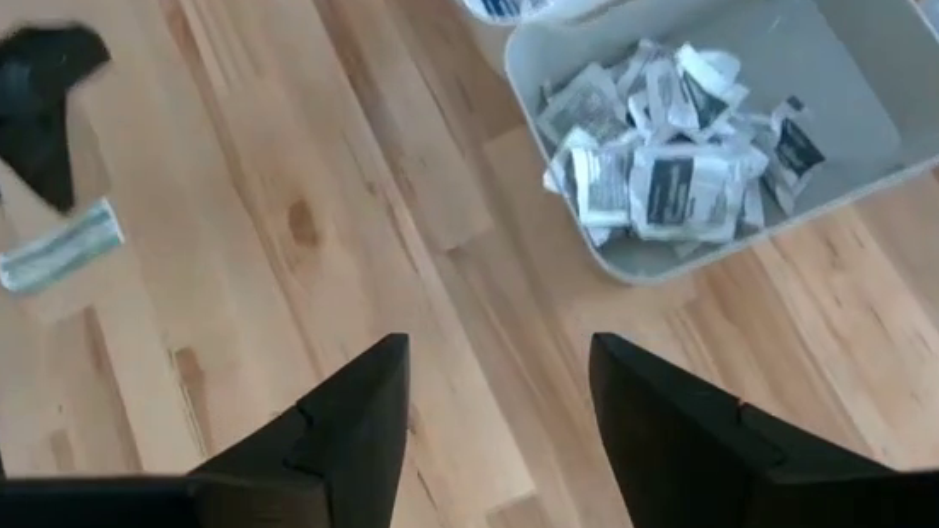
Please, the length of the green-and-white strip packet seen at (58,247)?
9.3 centimetres.
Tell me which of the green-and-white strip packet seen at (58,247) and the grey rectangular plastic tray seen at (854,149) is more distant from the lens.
The green-and-white strip packet.
